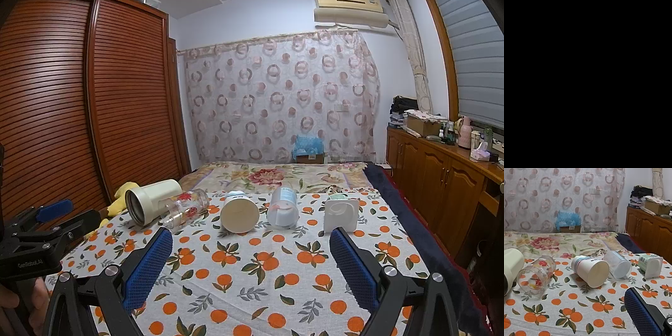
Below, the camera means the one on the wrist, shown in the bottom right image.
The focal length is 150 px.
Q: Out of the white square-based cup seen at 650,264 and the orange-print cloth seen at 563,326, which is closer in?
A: The orange-print cloth
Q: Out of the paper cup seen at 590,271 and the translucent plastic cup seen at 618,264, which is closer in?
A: The paper cup
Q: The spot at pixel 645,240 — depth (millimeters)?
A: 1997 mm
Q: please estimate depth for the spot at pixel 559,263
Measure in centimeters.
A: 47.5 cm
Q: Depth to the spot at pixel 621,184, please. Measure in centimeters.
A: 221.4 cm
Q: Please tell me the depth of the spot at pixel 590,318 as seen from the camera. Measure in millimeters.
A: 280 mm
